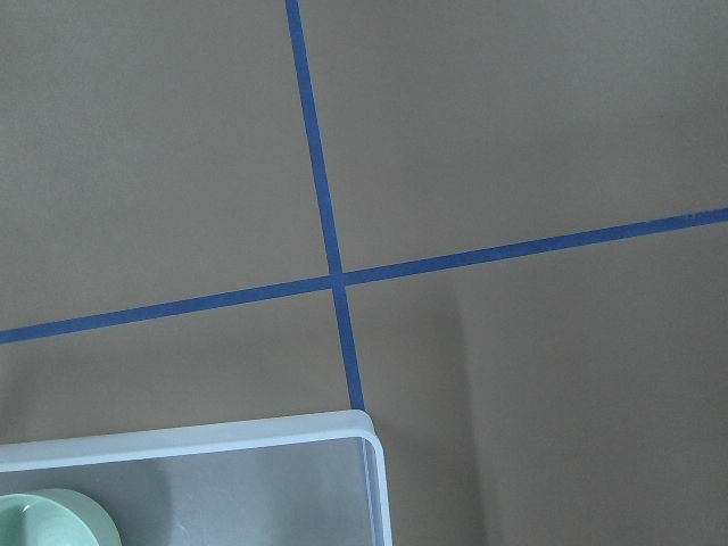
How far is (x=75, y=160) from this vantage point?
0.408 meters

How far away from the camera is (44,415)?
1.316 ft

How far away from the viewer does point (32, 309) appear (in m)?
0.404

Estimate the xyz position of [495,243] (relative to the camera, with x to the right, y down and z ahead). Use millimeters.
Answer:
(97, -24, 394)

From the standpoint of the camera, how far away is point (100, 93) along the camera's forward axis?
0.410 metres

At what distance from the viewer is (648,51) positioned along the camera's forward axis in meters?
0.396

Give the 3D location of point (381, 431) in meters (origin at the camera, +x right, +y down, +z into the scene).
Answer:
(0.013, 0.115, 0.390)

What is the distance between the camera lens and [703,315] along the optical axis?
0.386 metres

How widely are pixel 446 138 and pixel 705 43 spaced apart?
0.680ft

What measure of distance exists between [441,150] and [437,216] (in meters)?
0.050

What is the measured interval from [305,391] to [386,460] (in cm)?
7.8

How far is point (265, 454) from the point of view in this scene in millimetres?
391

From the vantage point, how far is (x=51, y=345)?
0.402 meters

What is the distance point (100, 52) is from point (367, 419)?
347 millimetres

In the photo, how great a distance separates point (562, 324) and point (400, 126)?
0.190 meters

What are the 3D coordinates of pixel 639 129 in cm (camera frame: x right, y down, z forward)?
(20.5, -11.0, 39.4)

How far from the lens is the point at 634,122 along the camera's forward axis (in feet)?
1.293

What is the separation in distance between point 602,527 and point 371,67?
0.379 meters
